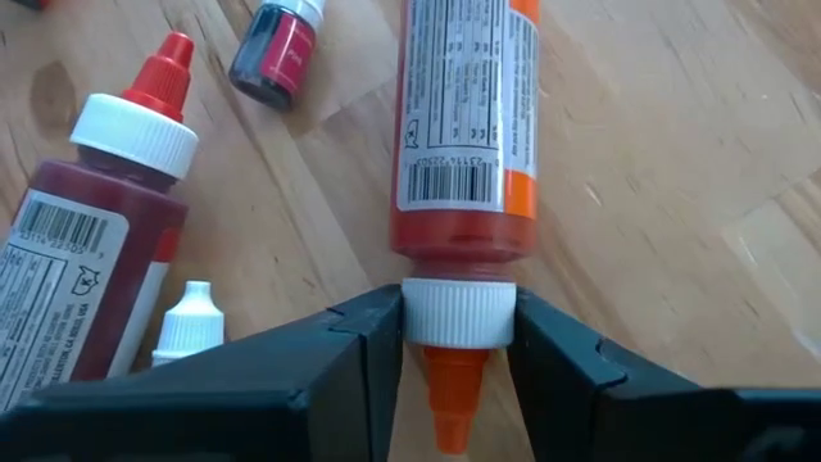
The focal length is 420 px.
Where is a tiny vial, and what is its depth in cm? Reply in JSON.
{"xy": [277, 46], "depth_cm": 11.8}
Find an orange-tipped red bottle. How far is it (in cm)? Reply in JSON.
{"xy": [463, 128], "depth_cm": 8.7}
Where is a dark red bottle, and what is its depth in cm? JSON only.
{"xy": [77, 244], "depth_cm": 9.7}
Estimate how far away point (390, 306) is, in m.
0.09
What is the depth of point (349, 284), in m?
0.12
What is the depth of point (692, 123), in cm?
11.6
